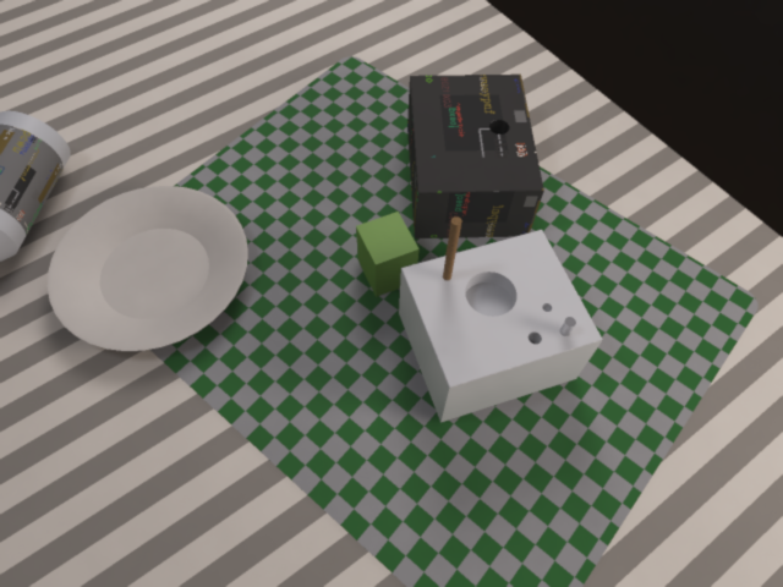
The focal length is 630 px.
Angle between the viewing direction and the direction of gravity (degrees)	30
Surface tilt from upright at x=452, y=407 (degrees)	0
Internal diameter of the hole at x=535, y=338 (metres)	0.01
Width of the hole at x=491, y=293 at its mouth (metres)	0.03
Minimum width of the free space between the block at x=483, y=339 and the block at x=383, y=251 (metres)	0.02
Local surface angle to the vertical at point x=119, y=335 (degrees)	66
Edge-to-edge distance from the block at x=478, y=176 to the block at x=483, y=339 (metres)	0.04
